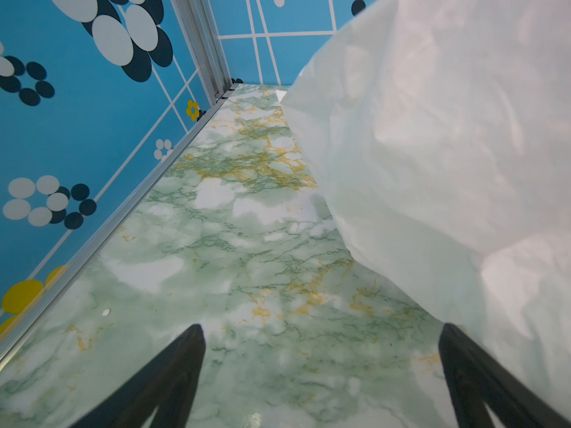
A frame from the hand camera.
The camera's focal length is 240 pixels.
<question>Looking at this photo, what's the depth of the spot at 198,111 in centimetres?</question>
<answer>roughly 44.0 cm</answer>
<question>Please compare the spot at 106,93 and the spot at 245,393 and say which is nearer to the camera.</question>
<answer>the spot at 245,393</answer>
<question>Checking: how far is the spot at 226,401 from my camera right now in centimetres?</question>
<answer>roughly 15.4 cm</answer>
<question>I want to know how far the spot at 106,93 is from the spot at 173,178. Report lengths in centimetres.</question>
<answer>roughly 12.5 cm</answer>
<question>How far away from the viewer does the spot at 259,138 sit in centimetres?</question>
<answer>roughly 31.0 cm</answer>
<question>How far is the spot at 169,415 from where the picture was taken in centimetres?</question>
<answer>roughly 8.7 cm</answer>
